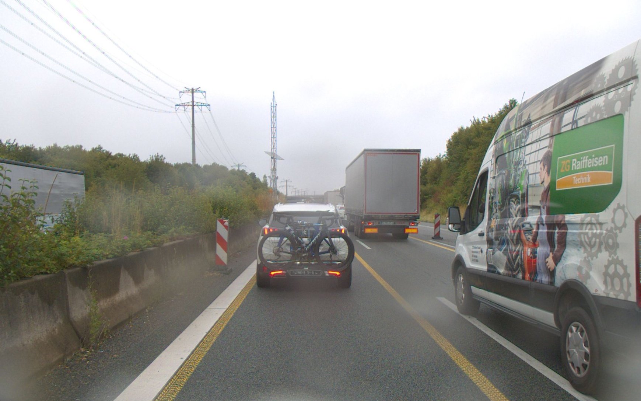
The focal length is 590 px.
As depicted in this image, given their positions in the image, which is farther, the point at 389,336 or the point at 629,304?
the point at 389,336

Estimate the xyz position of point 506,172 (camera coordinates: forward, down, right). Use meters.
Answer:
(7.02, -0.32, 2.20)

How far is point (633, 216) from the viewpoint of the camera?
427 centimetres

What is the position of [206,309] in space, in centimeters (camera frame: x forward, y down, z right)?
(880, 153, -169)

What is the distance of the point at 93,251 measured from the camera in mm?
7577

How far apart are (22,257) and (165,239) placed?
6.53 m

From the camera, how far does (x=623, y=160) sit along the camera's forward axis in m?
4.47

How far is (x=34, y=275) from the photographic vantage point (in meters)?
5.80

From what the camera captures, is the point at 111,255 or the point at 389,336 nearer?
the point at 389,336

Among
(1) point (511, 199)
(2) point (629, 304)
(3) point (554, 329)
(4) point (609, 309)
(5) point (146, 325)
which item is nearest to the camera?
(2) point (629, 304)

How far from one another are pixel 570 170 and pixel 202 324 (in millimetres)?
4756

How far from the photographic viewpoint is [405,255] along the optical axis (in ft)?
62.0

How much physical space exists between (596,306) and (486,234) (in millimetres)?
2627

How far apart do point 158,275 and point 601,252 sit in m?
7.11

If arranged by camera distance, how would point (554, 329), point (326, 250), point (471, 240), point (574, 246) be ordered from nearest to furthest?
point (574, 246) < point (554, 329) < point (471, 240) < point (326, 250)

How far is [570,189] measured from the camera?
17.3ft

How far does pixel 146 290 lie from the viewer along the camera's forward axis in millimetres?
8830

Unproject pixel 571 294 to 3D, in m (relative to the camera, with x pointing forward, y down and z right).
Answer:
(5.22, 0.79, 2.21)

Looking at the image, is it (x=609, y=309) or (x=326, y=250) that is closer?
(x=609, y=309)

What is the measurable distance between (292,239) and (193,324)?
9.00ft

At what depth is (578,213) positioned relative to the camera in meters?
5.13

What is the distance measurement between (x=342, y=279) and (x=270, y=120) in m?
52.0

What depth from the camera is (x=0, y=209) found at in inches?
205
